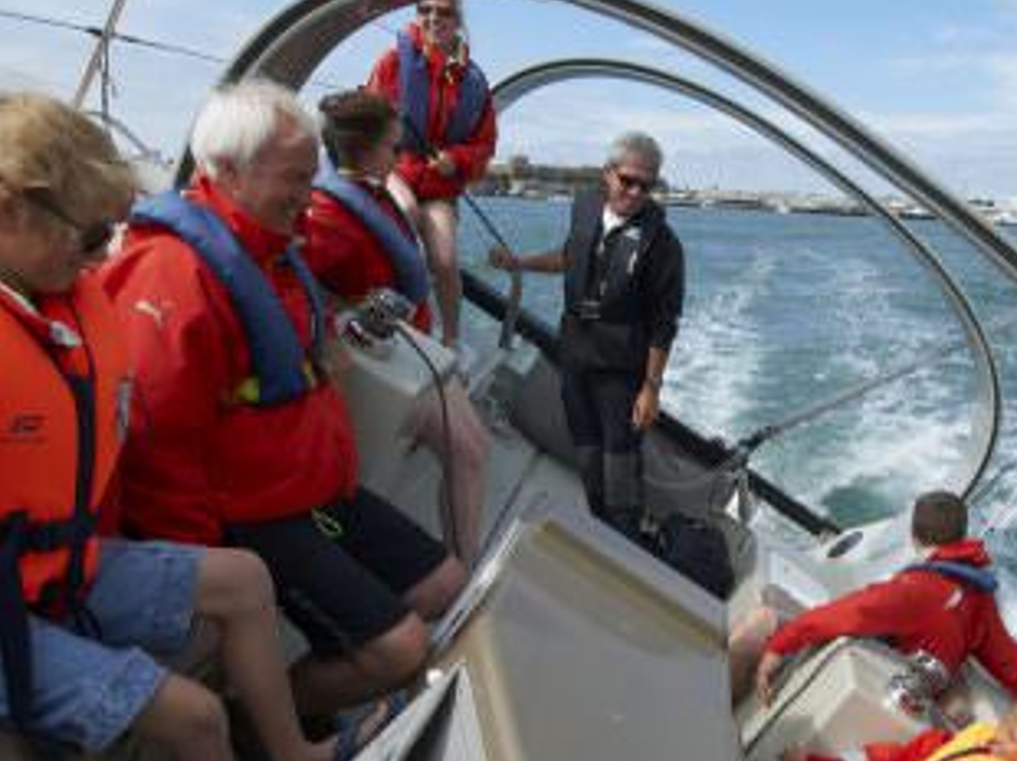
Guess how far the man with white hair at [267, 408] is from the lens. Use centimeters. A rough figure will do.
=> 217 cm.
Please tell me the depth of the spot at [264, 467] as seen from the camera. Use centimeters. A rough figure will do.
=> 219 cm.
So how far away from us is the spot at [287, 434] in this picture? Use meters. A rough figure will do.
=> 2.20 m.
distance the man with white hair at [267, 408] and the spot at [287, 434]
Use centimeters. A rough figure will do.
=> 6 cm.
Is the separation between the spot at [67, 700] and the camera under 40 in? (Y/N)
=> N.
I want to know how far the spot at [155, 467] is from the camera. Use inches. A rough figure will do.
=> 81 in.
